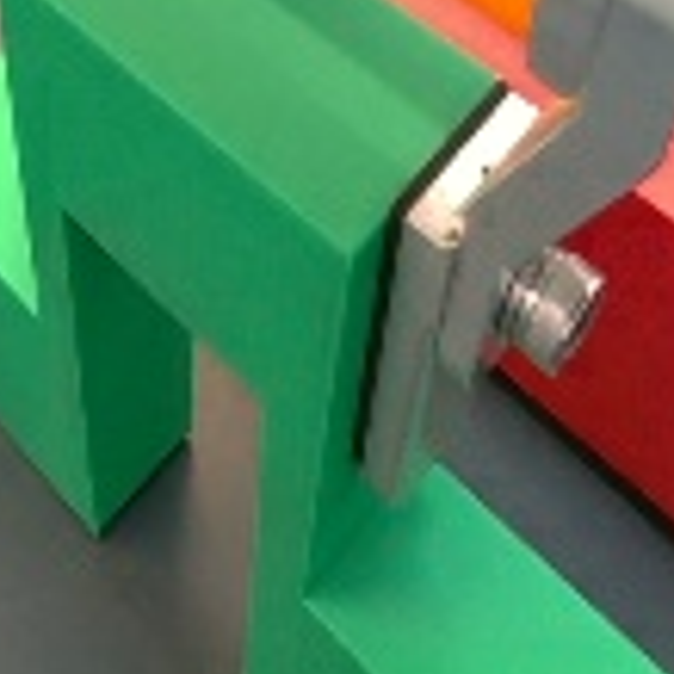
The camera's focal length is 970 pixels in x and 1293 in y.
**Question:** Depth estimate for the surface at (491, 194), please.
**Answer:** 10.7 centimetres

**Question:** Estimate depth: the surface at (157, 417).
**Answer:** 19.8 centimetres

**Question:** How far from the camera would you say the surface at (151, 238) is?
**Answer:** 13.2 centimetres

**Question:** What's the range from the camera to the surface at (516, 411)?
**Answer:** 23.3 centimetres

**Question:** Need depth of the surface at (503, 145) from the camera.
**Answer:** 11.8 centimetres

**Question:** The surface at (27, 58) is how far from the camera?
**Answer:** 13.4 centimetres

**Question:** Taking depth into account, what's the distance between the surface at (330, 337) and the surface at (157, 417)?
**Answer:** 9.2 centimetres

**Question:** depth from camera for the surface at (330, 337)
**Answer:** 11.5 centimetres

